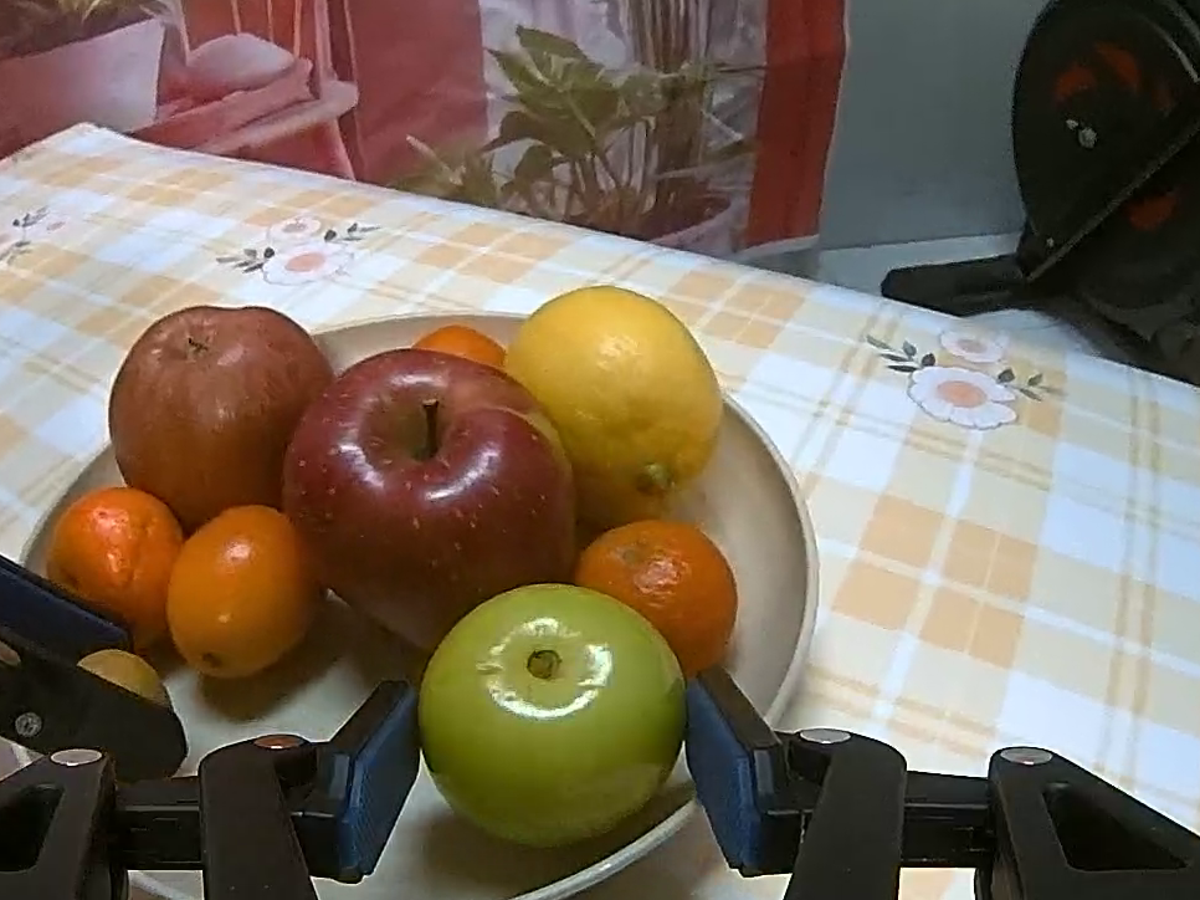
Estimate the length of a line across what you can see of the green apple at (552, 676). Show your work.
Physical span ≈ 4.1 cm
Opposite edges: (552, 583), (552, 848)
Span in pixels = 848 - 583 = 265 px
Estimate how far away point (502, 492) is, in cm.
17.8
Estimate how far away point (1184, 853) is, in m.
0.062
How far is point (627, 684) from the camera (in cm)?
13.3
